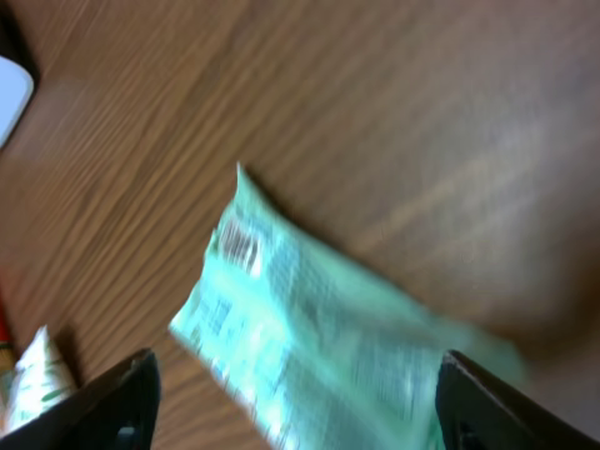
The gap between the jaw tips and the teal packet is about 6 centimetres.
